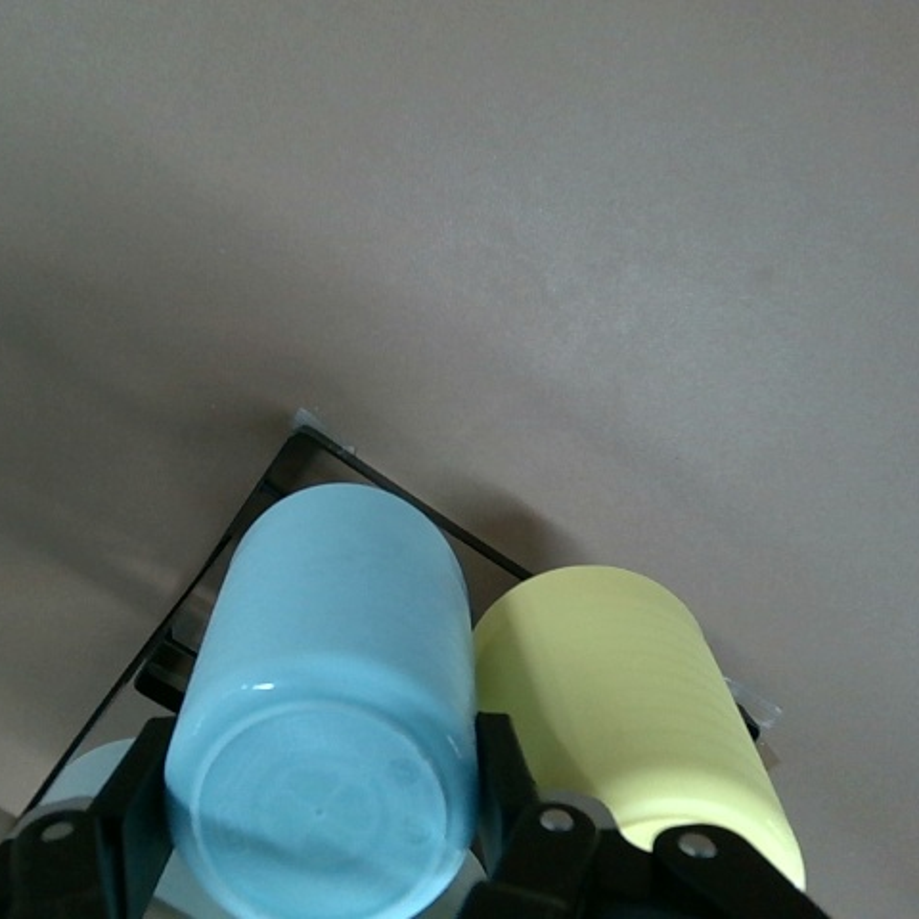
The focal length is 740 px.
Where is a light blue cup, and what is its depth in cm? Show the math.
Pixel: (322, 761)
Opposite edges: (184, 701), (473, 701)
Size in the image = 473 − 184 = 289 px
Actual size ≈ 5.4 cm
Depth = focal length × actual size / size in the image = 740 × 5.4 / 289 = 13.8 cm
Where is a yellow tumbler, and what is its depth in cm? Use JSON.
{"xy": [598, 665], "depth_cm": 18.7}
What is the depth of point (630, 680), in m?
0.18
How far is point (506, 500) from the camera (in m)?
0.30
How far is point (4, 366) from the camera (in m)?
0.29
